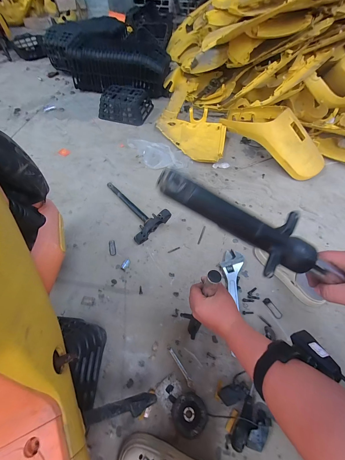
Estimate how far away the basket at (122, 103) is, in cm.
134.5
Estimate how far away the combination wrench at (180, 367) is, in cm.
60.3
